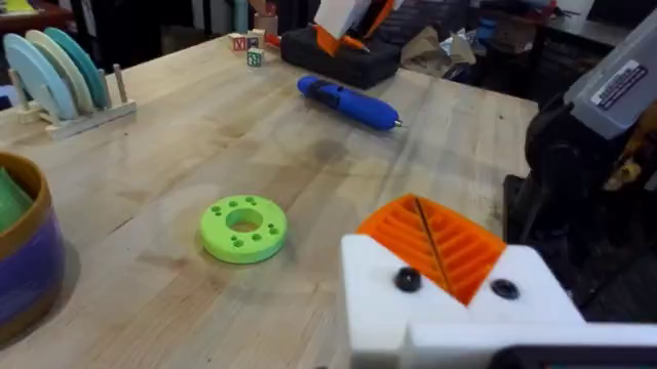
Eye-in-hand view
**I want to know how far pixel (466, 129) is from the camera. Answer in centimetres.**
The depth is 68.7 centimetres.

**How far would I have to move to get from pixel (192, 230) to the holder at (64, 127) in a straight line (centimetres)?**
approx 26.4 centimetres

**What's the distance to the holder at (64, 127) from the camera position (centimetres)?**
It's roughly 49.7 centimetres from the lens.

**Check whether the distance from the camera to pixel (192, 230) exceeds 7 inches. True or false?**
True.

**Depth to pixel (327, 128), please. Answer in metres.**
Somewhere near 0.621 metres.

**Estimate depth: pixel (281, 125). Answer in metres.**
The depth is 0.609 metres.

